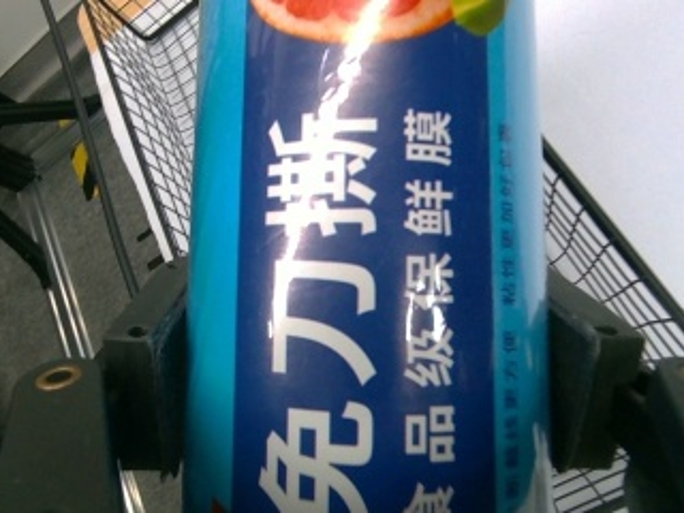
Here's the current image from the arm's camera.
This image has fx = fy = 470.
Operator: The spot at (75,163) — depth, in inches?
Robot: 53.9 in or so.
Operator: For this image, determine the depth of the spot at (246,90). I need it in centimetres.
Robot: I'd say 6.6 cm.
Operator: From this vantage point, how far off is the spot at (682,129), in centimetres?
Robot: I'd say 21.8 cm.
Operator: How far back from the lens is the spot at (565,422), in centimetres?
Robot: Depth: 7.9 cm.
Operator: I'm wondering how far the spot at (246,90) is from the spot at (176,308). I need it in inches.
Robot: It comes to 1.5 in.
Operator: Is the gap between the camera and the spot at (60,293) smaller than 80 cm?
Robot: No
